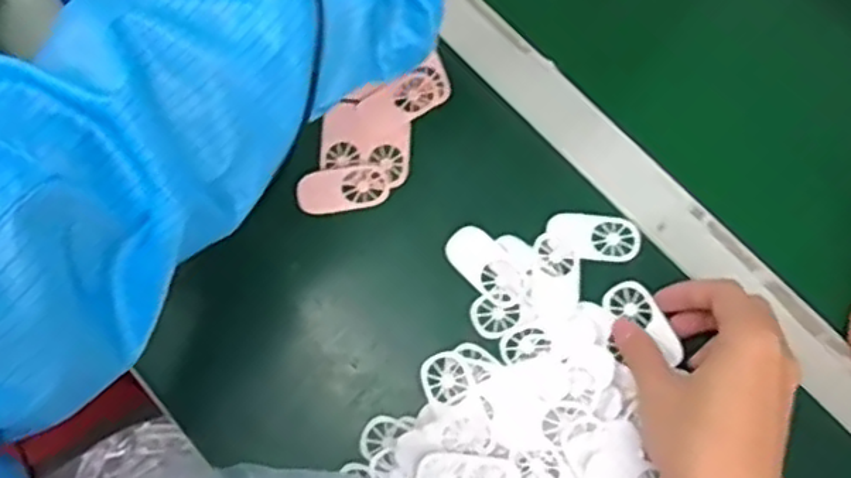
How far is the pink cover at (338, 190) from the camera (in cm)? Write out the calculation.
Edges: (295, 196), (390, 183)
Physical size ~ 6.2 cm
Size in the image = sqrt((390 - 295)**2 + (196 - 183)**2) = 96 px
Focal length ~ 790 px
Distance = focal length * physical size / size in the image = 790 * 6.2 / 96 = 51.0 cm
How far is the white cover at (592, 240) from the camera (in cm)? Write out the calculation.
Edges: (544, 232), (641, 243)
Physical size ~ 6.3 cm
Size in the image = sqrt((641 - 544)**2 + (243 - 232)**2) = 98 px
Distance = focal length * physical size / size in the image = 790 * 6.3 / 98 = 50.8 cm
